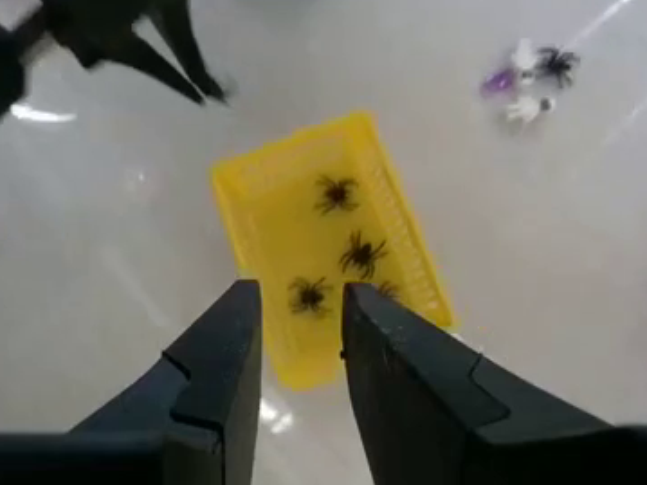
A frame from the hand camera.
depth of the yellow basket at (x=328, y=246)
I'd say 16.6 in.
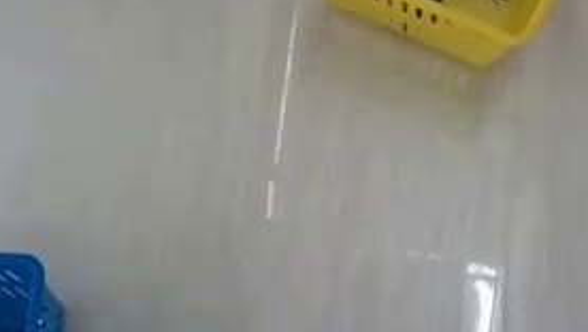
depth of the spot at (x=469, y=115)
I'd say 13.4 in.
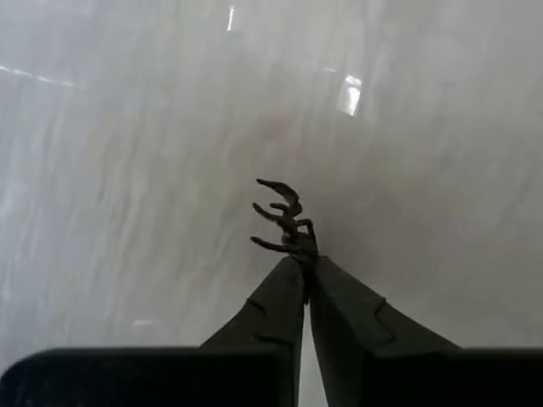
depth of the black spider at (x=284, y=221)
I'd say 4.1 in.
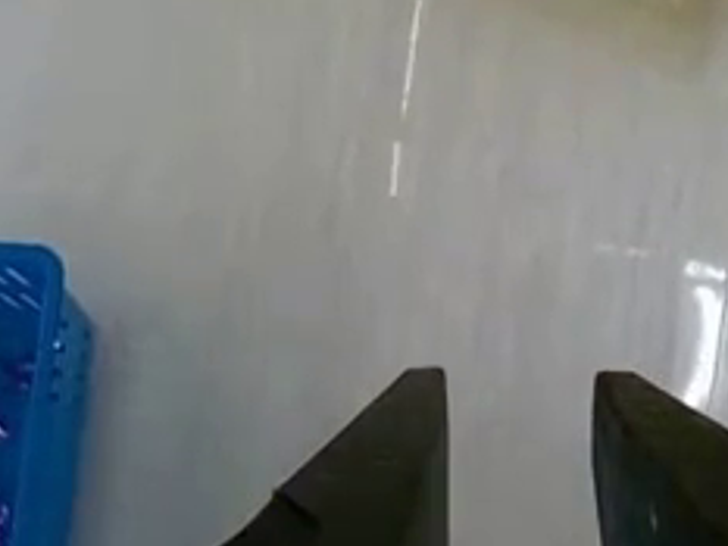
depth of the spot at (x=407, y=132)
I'd say 13.2 in.
